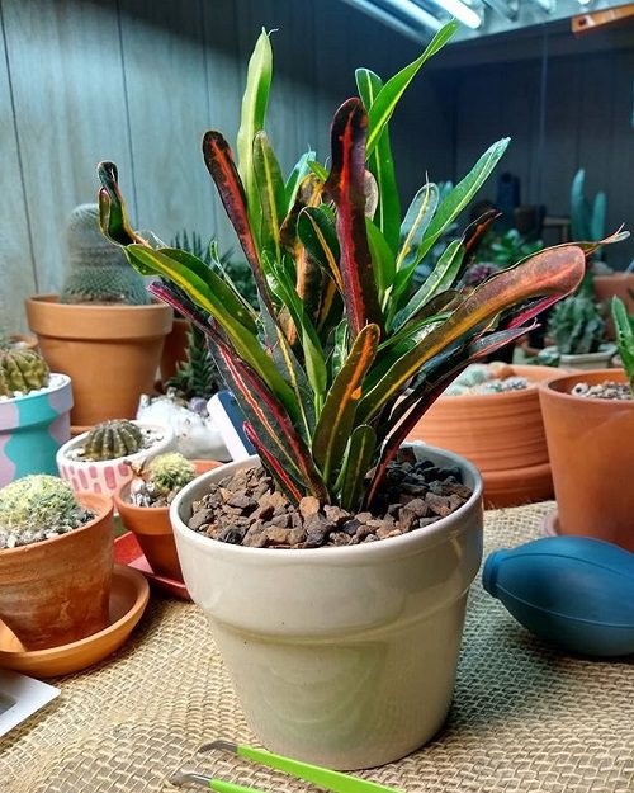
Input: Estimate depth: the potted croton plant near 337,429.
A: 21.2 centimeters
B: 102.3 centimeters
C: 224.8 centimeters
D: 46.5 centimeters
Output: D
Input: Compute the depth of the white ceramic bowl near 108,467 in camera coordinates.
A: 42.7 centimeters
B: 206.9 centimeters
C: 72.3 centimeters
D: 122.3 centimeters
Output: C
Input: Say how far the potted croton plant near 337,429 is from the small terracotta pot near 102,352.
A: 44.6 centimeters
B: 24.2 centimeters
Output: A
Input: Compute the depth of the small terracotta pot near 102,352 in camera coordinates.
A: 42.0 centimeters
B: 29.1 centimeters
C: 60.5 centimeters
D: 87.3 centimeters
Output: D
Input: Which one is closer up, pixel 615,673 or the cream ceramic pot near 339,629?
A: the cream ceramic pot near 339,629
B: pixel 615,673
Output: A
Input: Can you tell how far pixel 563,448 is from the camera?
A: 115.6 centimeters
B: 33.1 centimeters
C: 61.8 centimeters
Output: C
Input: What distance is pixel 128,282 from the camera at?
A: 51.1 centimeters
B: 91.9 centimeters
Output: B
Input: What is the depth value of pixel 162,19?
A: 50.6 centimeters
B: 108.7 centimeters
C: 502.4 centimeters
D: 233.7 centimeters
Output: B
